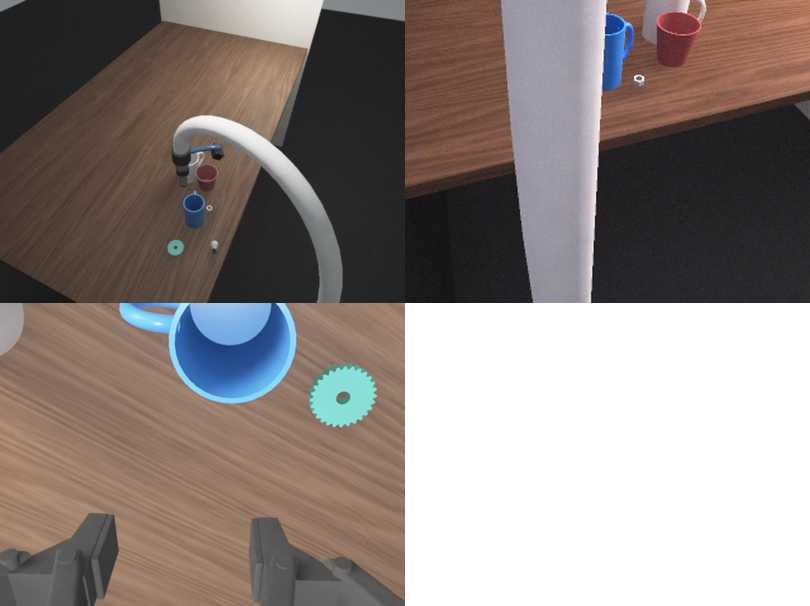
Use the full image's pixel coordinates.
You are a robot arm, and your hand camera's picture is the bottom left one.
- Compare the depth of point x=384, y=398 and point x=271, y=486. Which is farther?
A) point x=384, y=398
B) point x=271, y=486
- B) point x=271, y=486
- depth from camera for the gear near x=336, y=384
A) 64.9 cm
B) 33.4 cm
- B) 33.4 cm
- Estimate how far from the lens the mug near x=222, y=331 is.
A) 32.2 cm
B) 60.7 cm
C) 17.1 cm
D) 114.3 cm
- A) 32.2 cm
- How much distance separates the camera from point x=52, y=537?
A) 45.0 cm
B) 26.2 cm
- A) 45.0 cm
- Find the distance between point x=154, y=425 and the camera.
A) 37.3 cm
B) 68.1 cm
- A) 37.3 cm
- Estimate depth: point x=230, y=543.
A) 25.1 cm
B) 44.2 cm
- B) 44.2 cm
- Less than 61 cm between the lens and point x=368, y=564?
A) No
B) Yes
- B) Yes
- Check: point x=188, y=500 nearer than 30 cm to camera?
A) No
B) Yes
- A) No
